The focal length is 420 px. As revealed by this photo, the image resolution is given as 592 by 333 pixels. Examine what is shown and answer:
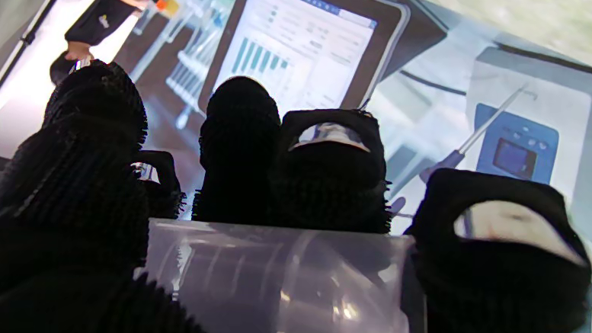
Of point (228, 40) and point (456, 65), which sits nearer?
point (456, 65)

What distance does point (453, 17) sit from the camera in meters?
0.721

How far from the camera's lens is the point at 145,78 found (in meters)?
1.009

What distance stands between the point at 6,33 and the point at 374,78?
4.808ft

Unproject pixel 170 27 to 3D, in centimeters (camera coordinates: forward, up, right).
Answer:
(101.3, 35.3, -31.9)

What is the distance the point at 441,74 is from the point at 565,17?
0.317 metres

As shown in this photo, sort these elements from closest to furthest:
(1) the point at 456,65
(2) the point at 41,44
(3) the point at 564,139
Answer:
(3) the point at 564,139 < (1) the point at 456,65 < (2) the point at 41,44

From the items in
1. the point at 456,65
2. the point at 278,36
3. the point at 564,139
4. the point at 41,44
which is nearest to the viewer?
the point at 564,139

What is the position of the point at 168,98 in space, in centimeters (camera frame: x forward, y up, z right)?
(95.0, 16.2, -30.4)

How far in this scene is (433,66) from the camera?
0.708m

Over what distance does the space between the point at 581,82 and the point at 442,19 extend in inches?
8.80

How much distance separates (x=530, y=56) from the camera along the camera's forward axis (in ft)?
2.107

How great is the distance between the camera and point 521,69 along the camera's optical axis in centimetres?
64.3

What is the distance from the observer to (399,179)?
2.202ft

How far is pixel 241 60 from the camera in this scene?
88.9cm

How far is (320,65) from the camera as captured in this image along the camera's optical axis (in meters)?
0.814

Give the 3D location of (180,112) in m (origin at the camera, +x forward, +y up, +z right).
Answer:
(0.919, 0.124, -0.265)

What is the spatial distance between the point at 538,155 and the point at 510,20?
0.697ft

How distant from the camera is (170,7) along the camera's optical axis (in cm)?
100.6

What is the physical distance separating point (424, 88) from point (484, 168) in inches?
6.38

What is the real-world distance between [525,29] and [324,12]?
456 millimetres

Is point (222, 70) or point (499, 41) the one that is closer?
point (499, 41)
